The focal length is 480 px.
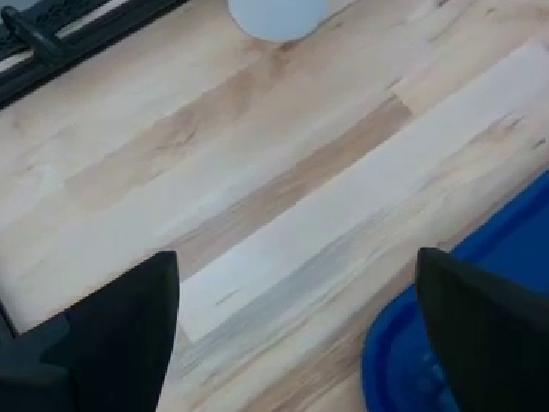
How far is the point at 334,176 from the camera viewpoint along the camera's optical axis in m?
0.417

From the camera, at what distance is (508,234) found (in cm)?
40.4

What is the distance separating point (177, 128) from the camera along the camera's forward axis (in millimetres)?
424

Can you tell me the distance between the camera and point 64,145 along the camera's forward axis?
41.5 cm

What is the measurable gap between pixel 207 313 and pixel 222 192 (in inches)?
3.94

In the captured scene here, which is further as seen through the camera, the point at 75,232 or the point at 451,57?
the point at 451,57

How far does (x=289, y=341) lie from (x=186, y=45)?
0.283m

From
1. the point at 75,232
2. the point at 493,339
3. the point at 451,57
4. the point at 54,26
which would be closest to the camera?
the point at 493,339

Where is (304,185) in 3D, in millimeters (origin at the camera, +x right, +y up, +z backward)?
(25, 18, -413)

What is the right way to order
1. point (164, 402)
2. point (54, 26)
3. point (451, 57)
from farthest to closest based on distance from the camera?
point (54, 26)
point (451, 57)
point (164, 402)

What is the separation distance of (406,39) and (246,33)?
154 mm

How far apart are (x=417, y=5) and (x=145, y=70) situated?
274mm

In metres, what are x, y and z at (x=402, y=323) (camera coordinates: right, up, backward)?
(0.096, -0.089, -0.372)

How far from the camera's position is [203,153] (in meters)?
0.418

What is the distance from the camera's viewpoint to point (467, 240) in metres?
0.385

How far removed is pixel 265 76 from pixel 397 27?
14.0 cm

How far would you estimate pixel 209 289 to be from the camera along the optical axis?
38.4 centimetres

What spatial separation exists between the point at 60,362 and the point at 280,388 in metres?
0.329

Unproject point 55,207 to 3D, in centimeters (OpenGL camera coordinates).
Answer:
(-18.5, -0.1, -39.8)

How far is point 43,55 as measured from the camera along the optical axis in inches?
16.20

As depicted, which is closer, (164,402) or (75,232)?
(164,402)

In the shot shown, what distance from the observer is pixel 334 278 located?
391mm

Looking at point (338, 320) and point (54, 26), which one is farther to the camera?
point (54, 26)
